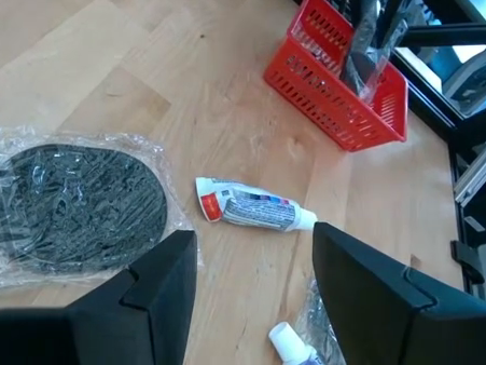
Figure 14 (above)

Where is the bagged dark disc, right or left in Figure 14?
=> left
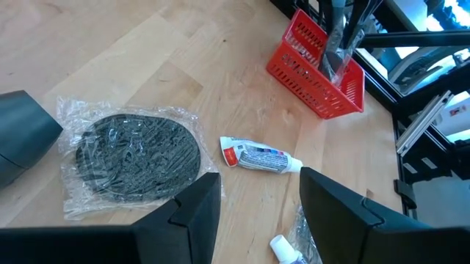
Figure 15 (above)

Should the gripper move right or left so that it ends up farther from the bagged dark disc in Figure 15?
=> right
